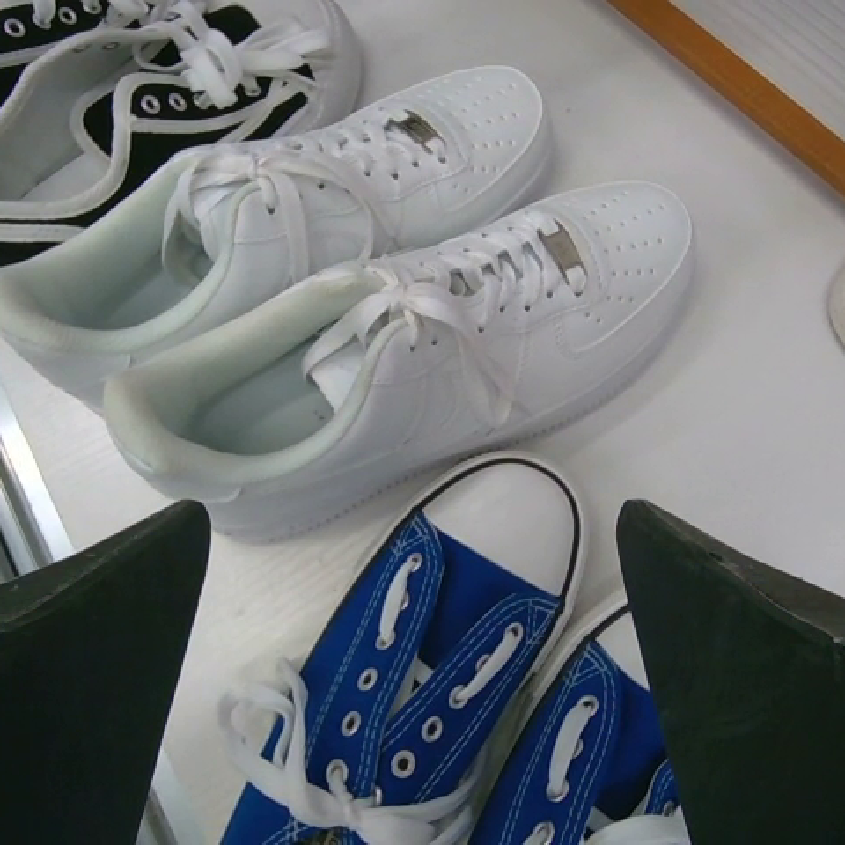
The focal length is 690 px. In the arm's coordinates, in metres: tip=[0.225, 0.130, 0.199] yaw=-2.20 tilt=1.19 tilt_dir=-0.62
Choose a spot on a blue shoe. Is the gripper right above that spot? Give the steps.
Blue shoe: pixel (587, 766)
Going straight down, the gripper lands at: (414, 583)
Offset right in the picture ≈ 0.065 m
Offset up in the picture ≈ -0.068 m
Picture right, in the arm's axes = (cos(yaw), sin(yaw)) = (cos(-2.20), sin(-2.20)) = (-0.589, -0.808)
Picture up, in the arm's axes = (-sin(yaw), cos(yaw)) = (0.808, -0.589)
Move = offset right × picture right + offset up × picture up = 0.065 × (-0.589, -0.808) + (-0.068) × (0.808, -0.589) = (-0.093, -0.012) m
Goal = tip + move = (0.225, 0.130) + (-0.093, -0.012) = (0.132, 0.118) m
Distance to move = √((-0.093)² + (-0.012)²) = 0.094 m
Lined up (within 0.02 m)? 0.094 ≥ 0.02, so no
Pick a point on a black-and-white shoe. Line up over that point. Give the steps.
Black-and-white shoe: pixel (213, 71)
Going straight down, the gripper lands at: (414, 583)
Offset right in the picture ≈ -0.095 m
Offset up in the picture ≈ 0.228 m
Picture right, in the arm's axes = (cos(yaw), sin(yaw)) = (cos(-2.20), sin(-2.20)) = (-0.589, -0.808)
Picture up, in the arm's axes = (-sin(yaw), cos(yaw)) = (0.808, -0.589)
Move = offset right × picture right + offset up × picture up = -0.095 × (-0.589, -0.808) + 0.228 × (0.808, -0.589) = (0.240, -0.058) m
Goal = tip + move = (0.225, 0.130) + (0.240, -0.058) = (0.465, 0.072) m
Distance to move = √(0.240² + (-0.058)²) = 0.247 m
Already lined up (within 0.02 m)? 0.247 ≥ 0.02, so no
